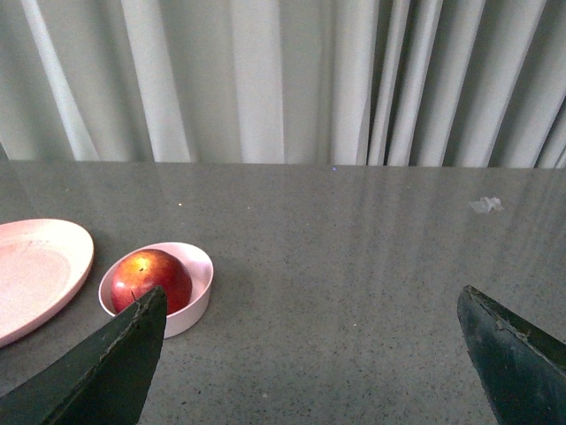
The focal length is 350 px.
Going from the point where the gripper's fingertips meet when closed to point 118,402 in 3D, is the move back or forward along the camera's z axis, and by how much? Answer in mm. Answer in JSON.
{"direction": "back", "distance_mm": 24}

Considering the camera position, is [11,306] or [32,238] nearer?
[11,306]

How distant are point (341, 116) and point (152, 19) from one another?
0.368 metres

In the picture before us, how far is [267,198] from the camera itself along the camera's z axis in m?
0.623

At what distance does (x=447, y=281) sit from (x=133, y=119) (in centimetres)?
66.9

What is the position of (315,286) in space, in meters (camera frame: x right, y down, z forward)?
(0.039, 0.085, 0.432)

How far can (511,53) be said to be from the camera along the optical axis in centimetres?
57.5

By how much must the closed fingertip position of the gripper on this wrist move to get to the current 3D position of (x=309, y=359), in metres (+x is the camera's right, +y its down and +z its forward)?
(0.019, 0.118, 0.247)

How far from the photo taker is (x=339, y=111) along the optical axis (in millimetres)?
669

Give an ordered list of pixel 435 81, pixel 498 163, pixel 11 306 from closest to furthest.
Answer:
1. pixel 11 306
2. pixel 435 81
3. pixel 498 163

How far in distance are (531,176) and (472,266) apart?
1.223ft

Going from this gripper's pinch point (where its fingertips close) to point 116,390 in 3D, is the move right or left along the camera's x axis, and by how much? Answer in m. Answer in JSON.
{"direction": "left", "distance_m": 0.044}

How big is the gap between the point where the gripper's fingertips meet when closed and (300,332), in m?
0.292

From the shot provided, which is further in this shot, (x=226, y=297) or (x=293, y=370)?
(x=226, y=297)

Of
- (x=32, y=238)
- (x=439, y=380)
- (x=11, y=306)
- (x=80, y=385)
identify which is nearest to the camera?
(x=80, y=385)

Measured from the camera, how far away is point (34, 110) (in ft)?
2.423

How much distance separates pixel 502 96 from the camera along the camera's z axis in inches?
24.09

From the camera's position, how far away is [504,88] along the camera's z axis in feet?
1.987

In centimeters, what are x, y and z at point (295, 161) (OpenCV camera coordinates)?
(2.6, -11.5, 73.5)

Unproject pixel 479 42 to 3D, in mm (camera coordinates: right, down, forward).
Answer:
(330, -293, 585)

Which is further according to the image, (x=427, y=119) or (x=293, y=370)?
(x=427, y=119)

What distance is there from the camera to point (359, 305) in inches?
16.01

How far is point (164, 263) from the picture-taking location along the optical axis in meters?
0.366

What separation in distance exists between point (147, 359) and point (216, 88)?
2.193ft

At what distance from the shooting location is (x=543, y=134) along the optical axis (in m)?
0.648

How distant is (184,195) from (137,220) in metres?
0.102
